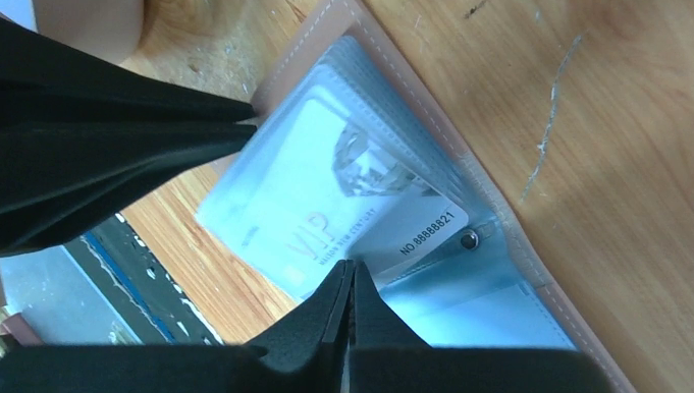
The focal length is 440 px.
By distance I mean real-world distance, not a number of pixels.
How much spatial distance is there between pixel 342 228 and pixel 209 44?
3.40 inches

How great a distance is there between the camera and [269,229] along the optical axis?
0.487 feet

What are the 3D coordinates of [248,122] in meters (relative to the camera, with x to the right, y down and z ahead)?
(-0.037, -0.027, 0.166)

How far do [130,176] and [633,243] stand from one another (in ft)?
0.462

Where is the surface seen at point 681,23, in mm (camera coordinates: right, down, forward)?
(65, -34, 83)

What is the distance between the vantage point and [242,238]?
0.508 feet

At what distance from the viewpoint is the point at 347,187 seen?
0.129m

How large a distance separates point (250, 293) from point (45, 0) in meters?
0.147

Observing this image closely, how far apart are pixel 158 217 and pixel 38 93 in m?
0.150

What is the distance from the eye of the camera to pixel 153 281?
0.298 m

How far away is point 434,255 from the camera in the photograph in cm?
13.7

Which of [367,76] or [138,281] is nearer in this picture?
[367,76]

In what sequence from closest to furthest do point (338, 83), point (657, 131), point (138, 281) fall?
point (657, 131) → point (338, 83) → point (138, 281)

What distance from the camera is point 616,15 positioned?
0.088 m

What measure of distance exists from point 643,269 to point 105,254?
0.334 metres

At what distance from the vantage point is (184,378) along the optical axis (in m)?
0.032

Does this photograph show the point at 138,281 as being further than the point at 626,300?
Yes

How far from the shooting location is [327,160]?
127 mm

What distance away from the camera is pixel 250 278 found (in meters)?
0.221

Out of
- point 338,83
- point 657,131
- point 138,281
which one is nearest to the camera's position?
point 657,131

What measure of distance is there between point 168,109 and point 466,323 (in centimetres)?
11.3

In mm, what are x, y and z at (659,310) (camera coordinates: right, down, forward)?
(81, 29, 107)

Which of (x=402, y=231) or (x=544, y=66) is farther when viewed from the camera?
(x=402, y=231)
